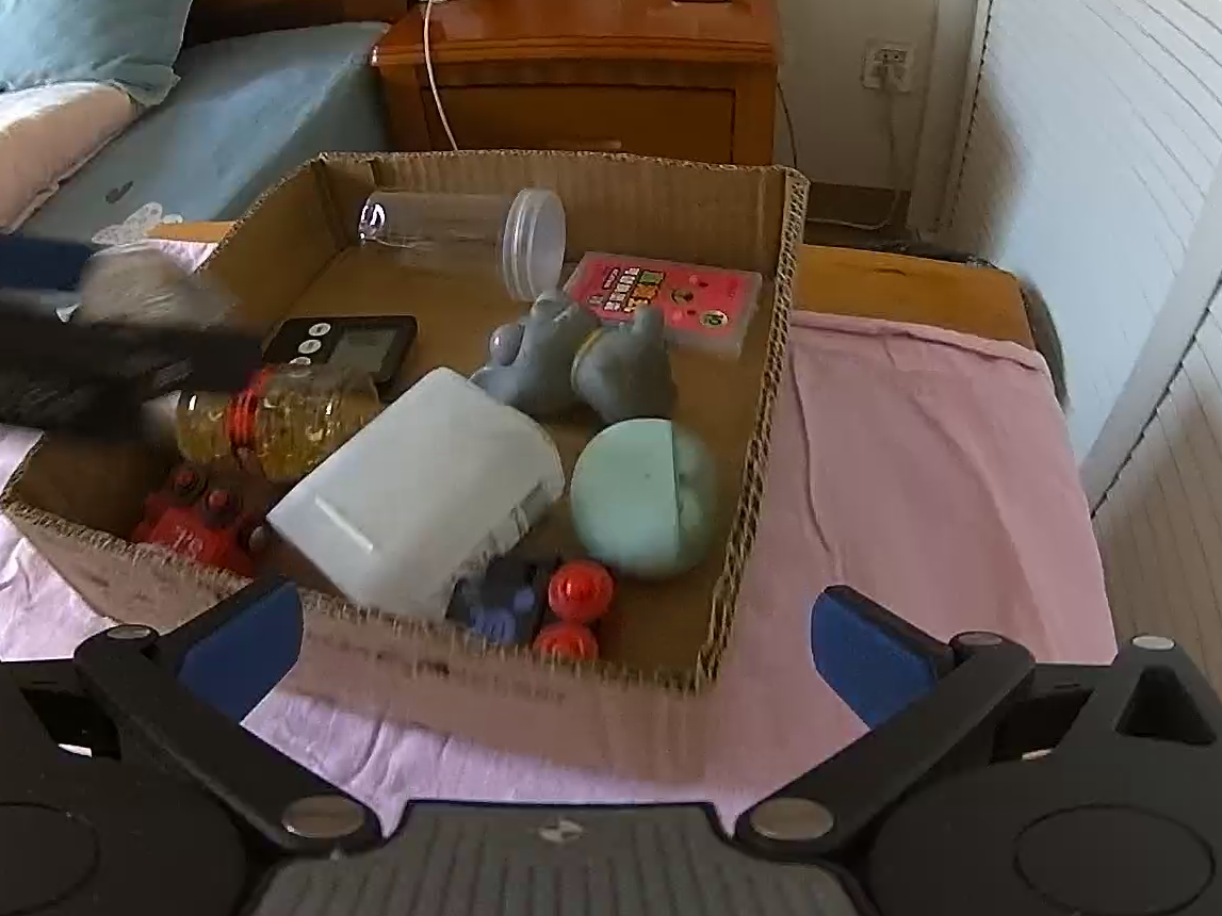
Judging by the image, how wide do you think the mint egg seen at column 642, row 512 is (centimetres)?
4.8
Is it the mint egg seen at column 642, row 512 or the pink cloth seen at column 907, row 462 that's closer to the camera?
mint egg
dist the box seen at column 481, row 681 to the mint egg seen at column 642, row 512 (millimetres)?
82
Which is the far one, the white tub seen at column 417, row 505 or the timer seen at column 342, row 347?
timer
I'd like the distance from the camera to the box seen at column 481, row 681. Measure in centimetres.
19.4
